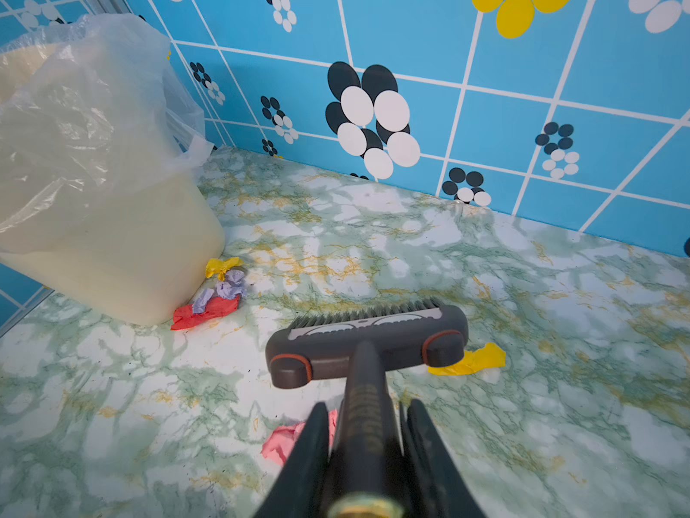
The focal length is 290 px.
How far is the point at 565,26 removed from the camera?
0.251 meters

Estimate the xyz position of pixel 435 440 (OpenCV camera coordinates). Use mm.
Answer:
(24, 44, 74)

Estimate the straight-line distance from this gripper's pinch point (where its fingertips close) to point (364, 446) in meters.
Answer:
0.020

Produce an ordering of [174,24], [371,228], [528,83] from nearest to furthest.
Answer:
[528,83], [371,228], [174,24]

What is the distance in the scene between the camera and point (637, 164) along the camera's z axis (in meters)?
0.294

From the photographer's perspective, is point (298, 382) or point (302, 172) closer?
point (298, 382)

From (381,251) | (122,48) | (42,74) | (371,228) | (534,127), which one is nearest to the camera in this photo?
(42,74)

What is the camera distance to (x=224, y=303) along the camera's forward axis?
42.4 centimetres

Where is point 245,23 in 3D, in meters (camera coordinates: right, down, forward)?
(-0.144, -0.324, 0.425)

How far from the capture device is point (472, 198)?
434 mm

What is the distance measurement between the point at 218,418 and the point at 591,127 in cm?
51.1

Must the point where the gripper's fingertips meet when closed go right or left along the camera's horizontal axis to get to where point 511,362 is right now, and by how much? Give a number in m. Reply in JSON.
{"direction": "right", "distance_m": 0.177}

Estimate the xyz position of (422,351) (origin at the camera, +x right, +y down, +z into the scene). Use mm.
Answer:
(48, 52, 175)

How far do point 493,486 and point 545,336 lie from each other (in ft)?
0.511

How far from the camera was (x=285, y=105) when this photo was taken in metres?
0.501

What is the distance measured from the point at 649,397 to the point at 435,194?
336 millimetres

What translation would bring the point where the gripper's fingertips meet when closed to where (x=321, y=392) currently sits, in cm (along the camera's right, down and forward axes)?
(-2.9, 9.2, 23.7)

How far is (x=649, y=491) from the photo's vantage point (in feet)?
0.763

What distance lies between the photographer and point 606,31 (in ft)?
0.785

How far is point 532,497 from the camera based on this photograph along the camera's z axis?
248 millimetres

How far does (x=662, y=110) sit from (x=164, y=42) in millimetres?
503

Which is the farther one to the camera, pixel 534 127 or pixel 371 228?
pixel 371 228

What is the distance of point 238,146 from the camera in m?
0.654

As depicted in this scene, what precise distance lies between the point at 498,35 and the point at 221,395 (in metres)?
0.480

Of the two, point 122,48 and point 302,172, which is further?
point 302,172

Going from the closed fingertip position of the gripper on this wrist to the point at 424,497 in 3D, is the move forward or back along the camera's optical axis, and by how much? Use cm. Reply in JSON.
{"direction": "back", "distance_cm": 3.4}

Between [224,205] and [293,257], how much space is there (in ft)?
0.666
